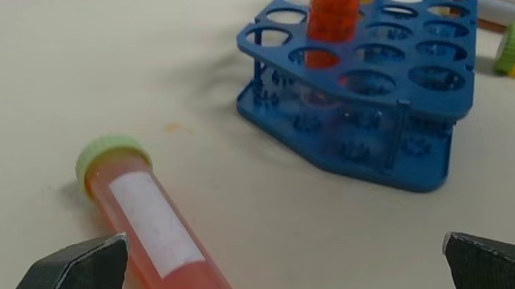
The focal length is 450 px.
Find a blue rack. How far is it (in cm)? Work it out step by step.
Position in the image: (394, 127)
Opposite edges: (253, 57), (473, 85)
Apparent size = √((473 - 253)² + (85 - 57)²) = 222 px
Real size ≈ 11.0 cm
Distance from the camera = focal length × real size / apparent size = 450 × 11.0 / 222 = 22.3 cm
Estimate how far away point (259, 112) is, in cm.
26.5
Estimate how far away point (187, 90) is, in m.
0.29
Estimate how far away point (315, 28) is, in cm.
24.9
